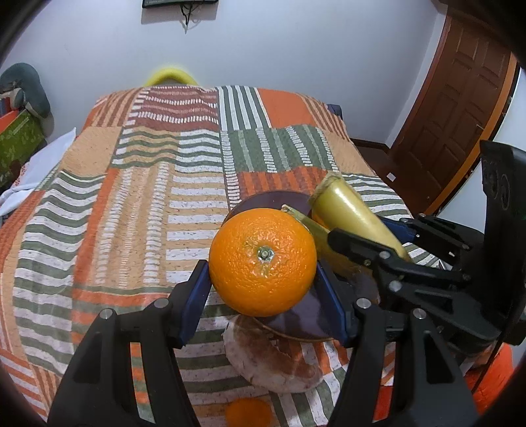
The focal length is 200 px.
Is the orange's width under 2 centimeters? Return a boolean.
false
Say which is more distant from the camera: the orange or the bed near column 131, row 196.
the bed
